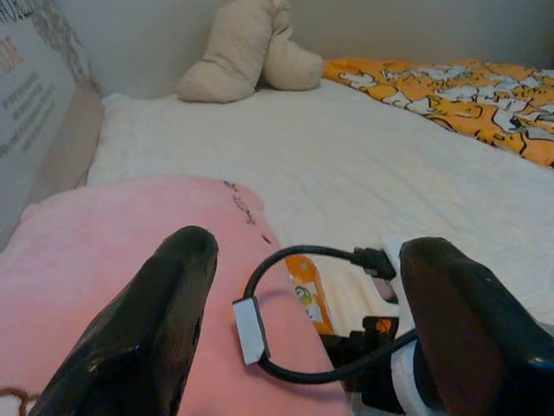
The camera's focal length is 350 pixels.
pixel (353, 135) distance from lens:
30.9 inches
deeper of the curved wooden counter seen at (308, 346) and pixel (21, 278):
not in view
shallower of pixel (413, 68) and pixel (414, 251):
pixel (414, 251)
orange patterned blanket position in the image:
(459, 87)
